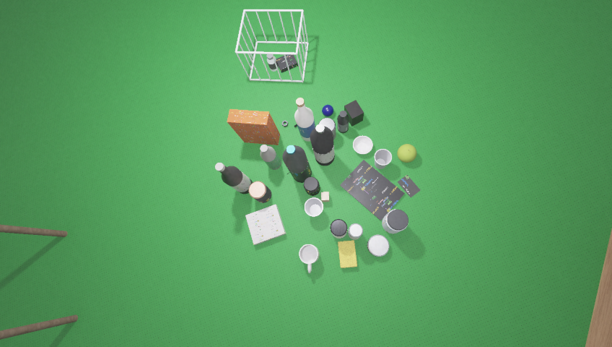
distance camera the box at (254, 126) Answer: It's roughly 1.22m from the lens.
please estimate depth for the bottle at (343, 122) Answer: Roughly 1.28m from the viewpoint.
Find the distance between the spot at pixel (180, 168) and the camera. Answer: The depth is 1.43m.
